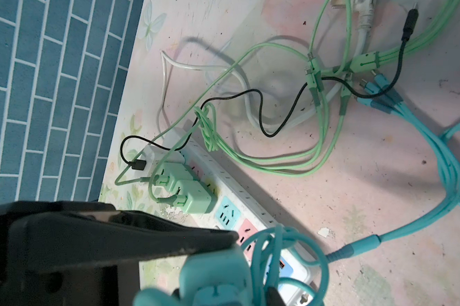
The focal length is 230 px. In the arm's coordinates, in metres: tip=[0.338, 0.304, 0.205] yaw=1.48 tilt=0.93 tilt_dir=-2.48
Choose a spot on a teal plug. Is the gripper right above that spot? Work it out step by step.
Teal plug: pixel (214, 273)
Where the gripper would land: (347, 243)
Offset right in the picture ≈ 0.008 m (measured parallel to the ground, though from here the point appears left of the landing spot)
Offset up in the picture ≈ 0.013 m (measured parallel to the ground, though from here the point appears below the landing spot)
Picture right, in the arm's axes = (cos(yaw), sin(yaw)) = (cos(1.48), sin(1.48)) = (0.091, 0.996)
Picture up, in the arm's axes = (-sin(yaw), cos(yaw)) = (-0.996, 0.091)
Move = offset right · picture right + offset up · picture up = 0.008 · (0.091, 0.996) + 0.013 · (-0.996, 0.091) = (-0.012, 0.009) m
Goal = tip + move = (0.338, 0.304) + (-0.012, 0.009) = (0.326, 0.313) m
Distance to move = √((-0.012)² + 0.009²) = 0.015 m
Lined up (within 0.02 m)? 0.015 < 0.02, so yes
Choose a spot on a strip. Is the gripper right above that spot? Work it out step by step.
Strip: pixel (243, 193)
Where the gripper would land: (347, 243)
Offset right in the picture ≈ -0.114 m
Offset up in the picture ≈ 0.049 m
Picture right, in the arm's axes = (cos(yaw), sin(yaw)) = (cos(1.48), sin(1.48)) = (0.091, 0.996)
Picture up, in the arm's axes = (-sin(yaw), cos(yaw)) = (-0.996, 0.091)
Move = offset right · picture right + offset up · picture up = -0.114 · (0.091, 0.996) + 0.049 · (-0.996, 0.091) = (-0.059, -0.109) m
Goal = tip + move = (0.338, 0.304) + (-0.059, -0.109) = (0.279, 0.195) m
Distance to move = √((-0.059)² + (-0.109)²) = 0.124 m
Lined up (within 0.02 m)? 0.124 ≥ 0.02, so no
